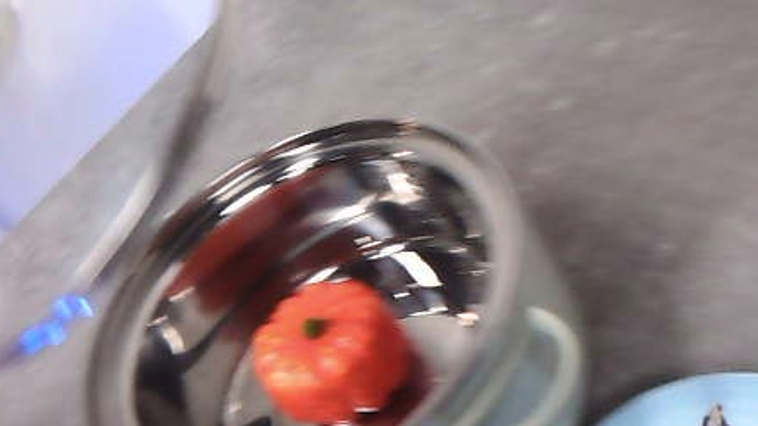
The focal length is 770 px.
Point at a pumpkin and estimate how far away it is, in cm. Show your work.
Pixel: (329, 352)
Edges: (274, 405), (392, 313)
Span in pixels = √((392 − 274)² + (405 − 313)²) = 150 px
Physical span ≈ 7.6 cm
Distance from the camera = focal length × physical span / span in pixels = 770 × 7.6 / 150 = 39.0 cm
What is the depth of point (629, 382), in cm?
44.1
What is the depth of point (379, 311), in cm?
40.8
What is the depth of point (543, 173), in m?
0.56
